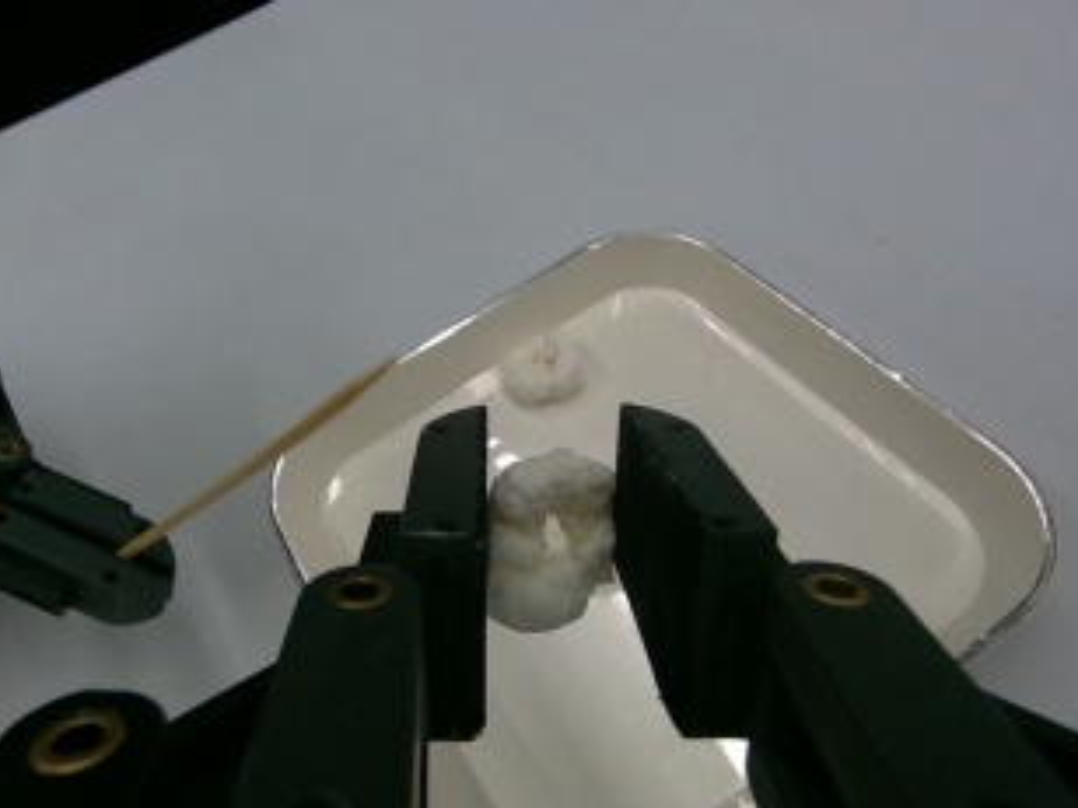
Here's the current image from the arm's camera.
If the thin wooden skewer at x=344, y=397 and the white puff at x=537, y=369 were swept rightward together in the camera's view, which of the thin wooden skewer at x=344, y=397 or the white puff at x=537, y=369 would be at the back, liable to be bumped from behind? The thin wooden skewer.
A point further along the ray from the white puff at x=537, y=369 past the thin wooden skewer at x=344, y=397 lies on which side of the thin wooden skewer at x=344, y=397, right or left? Left.
